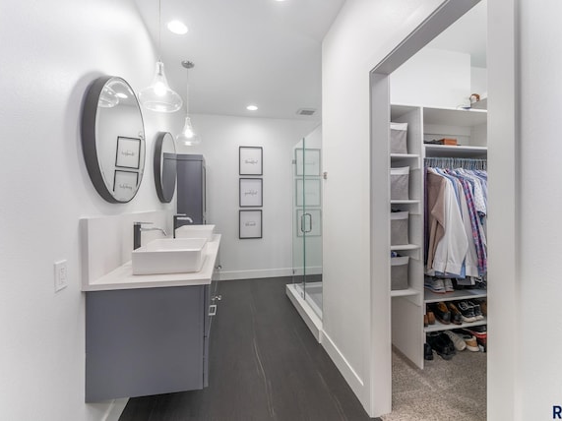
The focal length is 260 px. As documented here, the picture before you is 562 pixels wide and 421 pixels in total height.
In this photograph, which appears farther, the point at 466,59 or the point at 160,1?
the point at 466,59

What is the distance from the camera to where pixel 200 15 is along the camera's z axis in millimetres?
2022

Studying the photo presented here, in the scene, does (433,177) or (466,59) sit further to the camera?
(466,59)

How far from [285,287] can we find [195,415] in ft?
7.93

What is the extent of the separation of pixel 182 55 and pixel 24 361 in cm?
263

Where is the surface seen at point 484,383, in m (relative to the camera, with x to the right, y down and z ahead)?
(1.43, 1.21, 1.83)

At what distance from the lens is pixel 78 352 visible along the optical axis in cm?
124

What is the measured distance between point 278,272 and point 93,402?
331 cm

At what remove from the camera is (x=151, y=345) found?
1369 millimetres

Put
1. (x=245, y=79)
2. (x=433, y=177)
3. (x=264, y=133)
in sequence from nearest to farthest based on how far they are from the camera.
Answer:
(x=433, y=177)
(x=245, y=79)
(x=264, y=133)

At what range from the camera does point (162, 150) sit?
2.64 metres

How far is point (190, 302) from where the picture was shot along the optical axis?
1406mm

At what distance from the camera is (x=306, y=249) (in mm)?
3470

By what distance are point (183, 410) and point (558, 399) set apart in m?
1.80

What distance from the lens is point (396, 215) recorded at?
2012 millimetres

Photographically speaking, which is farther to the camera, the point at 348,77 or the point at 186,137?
the point at 186,137

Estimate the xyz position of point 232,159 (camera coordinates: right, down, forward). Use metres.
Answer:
(-0.80, -0.83, 4.32)

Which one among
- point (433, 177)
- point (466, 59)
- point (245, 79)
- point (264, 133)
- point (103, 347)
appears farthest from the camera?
point (264, 133)

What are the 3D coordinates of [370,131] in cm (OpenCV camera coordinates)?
(54, -47, 157)

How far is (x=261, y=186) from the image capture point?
4.41 metres

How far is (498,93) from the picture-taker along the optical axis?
2.73 feet

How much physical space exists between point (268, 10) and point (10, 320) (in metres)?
2.32

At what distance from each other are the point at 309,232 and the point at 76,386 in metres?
2.60
